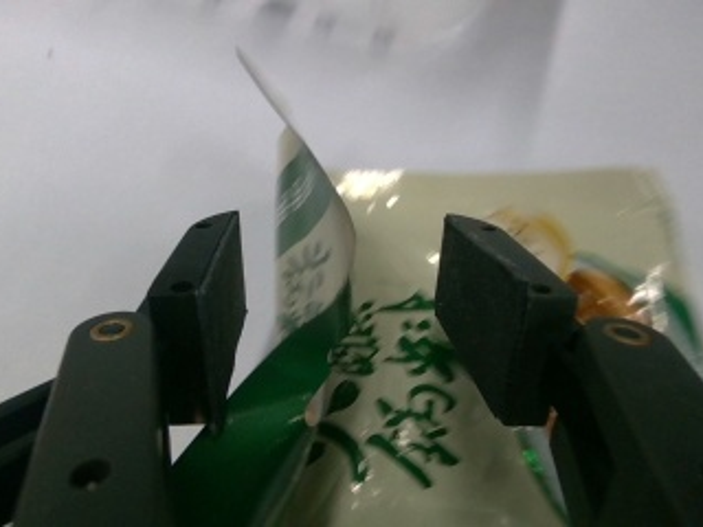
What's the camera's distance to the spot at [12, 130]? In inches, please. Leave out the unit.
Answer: 6.5
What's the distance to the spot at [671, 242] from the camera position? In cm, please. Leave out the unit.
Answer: 15.6
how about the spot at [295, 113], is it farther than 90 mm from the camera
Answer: Yes.
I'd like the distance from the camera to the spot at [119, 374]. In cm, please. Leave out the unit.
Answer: 6.1
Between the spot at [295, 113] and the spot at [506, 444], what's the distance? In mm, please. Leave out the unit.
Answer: 128
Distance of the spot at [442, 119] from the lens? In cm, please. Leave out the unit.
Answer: 17.5
